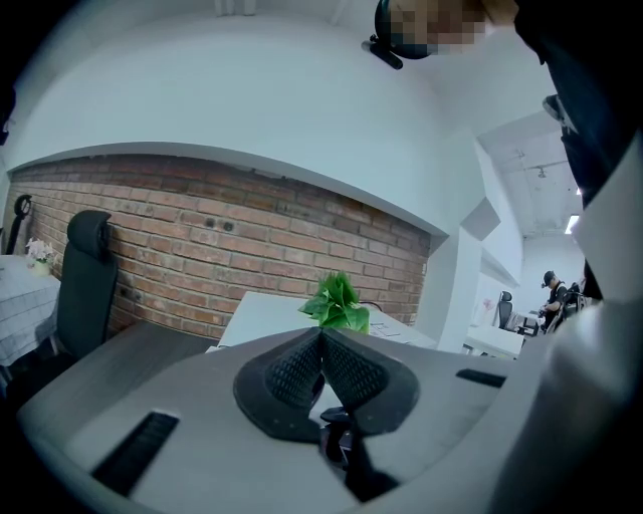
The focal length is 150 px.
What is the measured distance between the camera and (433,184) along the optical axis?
2.137ft

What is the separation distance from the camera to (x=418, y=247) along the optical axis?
2.620ft

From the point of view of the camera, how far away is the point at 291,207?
0.566m

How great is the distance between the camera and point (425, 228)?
0.706 metres

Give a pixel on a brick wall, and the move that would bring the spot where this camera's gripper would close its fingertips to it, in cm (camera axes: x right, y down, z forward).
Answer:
[200, 251], offset (-44.3, -6.7, 35.3)

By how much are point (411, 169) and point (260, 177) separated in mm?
667

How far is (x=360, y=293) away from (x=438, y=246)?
1.898 ft

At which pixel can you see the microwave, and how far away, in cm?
(266, 313), 30.0 cm

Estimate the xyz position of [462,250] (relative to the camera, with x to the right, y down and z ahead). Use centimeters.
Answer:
(79.7, -2.7, 67.1)

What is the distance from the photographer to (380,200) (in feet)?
1.811

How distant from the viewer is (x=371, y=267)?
2.265 feet

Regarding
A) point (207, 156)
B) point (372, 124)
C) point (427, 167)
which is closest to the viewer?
point (207, 156)

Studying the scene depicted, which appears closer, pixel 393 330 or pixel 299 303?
pixel 393 330

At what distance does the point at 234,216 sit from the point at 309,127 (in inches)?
16.38

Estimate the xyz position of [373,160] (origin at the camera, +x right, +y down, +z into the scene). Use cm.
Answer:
(20.5, -37.5, 52.2)

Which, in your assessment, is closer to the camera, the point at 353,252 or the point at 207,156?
the point at 207,156

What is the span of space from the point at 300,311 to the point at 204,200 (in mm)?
521

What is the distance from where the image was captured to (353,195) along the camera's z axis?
561 mm

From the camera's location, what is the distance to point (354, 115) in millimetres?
494
